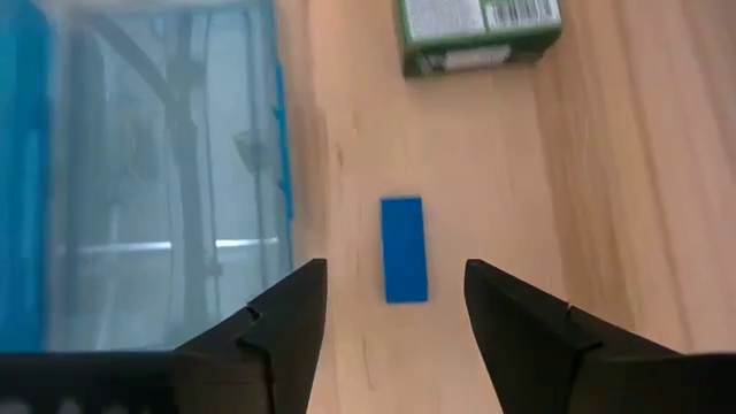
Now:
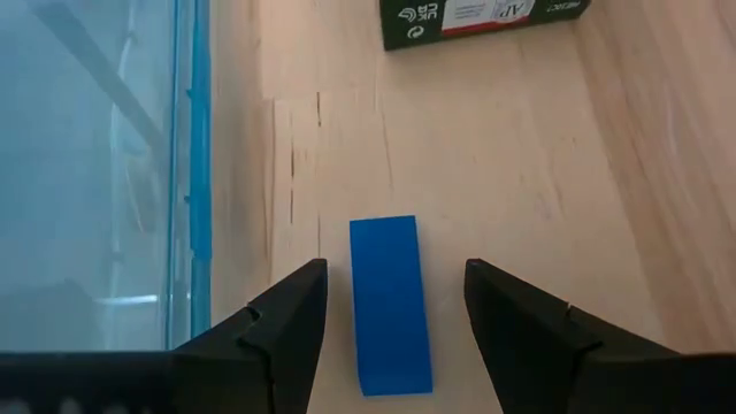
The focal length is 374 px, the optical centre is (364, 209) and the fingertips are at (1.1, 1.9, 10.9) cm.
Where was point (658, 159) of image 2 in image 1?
[575, 167]
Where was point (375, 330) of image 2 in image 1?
[395, 265]
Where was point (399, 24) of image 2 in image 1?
[417, 65]
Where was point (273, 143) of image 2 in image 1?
[325, 142]
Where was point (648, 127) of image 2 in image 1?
[571, 144]
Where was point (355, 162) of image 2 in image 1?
[381, 157]
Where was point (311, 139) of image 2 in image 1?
[351, 140]
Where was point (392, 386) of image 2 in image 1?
[405, 297]
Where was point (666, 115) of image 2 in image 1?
[583, 138]
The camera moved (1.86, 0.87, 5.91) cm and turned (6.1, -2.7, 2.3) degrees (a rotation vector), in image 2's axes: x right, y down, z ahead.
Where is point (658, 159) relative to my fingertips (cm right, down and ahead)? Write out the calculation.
In image 1: (575, 167)
Lens distortion: small
Corrected for the turn = (575, 167) rotated by (-6.1, 2.7, -2.3) degrees = (596, 197)
Shift in x = 596 - 658 = -62 px
Pixels from centre = 596 - 364 = 232 px
Depth = (focal length × move right - pixels from centre × move ahead) / shift = (374 × 1.86 - 232 × 5.91) / (-62) = (695.64 - 1371.12) / (-62) = -675.48 / (-62) = 10.9 cm
Right of the camera = (x - centre x) × depth / focal length = (658 - 364) × 10.9 / 374 = 8.6 cm
Down from the camera = (y - centre y) × depth / focal length = (159 - 209) × 10.9 / 374 = -1.5 cm
From the fingertips = (right, down, depth) - fingertips = (8.6, -1.5, 10.9) - (1.1, 1.9, 10.9) = (7.5, -3.4, 0.0) cm
Is that point where the fingertips would close? no
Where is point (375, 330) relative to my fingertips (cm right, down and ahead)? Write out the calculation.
In image 1: (395, 265)
Lens distortion: small
Corrected for the turn = (395, 265) rotated by (-6.1, 2.7, -2.3) degrees = (417, 305)
Shift in x = 417 - 375 = 42 px
Pixels from centre = 417 - 364 = 53 px
Depth = (focal length × move right - pixels from centre × move ahead) / shift = (374 × 1.86 - 53 × 5.91) / 42 = (695.64 - 313.23) / 42 = 382.41 / 42 = 9.1 cm
Right of the camera = (x - centre x) × depth / focal length = (375 - 364) × 9.1 / 374 = 0.3 cm
Down from the camera = (y - centre y) × depth / focal length = (330 - 209) × 9.1 / 374 = 2.9 cm
From the fingertips = (right, down, depth) - fingertips = (0.3, 2.9, 9.1) - (1.1, 1.9, 10.9) = (-0.8, 1.0, -1.8) cm
Is that point where the fingertips would close? yes
